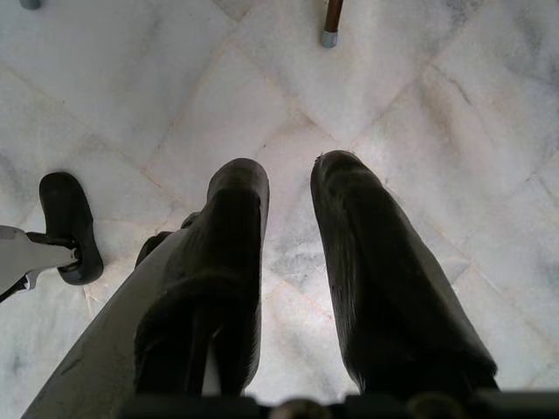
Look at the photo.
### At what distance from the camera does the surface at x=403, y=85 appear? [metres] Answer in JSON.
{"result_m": 0.605}

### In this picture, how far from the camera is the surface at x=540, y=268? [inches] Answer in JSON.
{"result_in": 26.3}

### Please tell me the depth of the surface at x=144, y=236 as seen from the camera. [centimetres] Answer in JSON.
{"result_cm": 61.6}

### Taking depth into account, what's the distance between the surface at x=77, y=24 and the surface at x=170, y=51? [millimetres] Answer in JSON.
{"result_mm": 158}

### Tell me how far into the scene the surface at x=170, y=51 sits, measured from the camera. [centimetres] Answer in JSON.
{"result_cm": 59.0}

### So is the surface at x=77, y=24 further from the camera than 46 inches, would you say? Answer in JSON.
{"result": false}

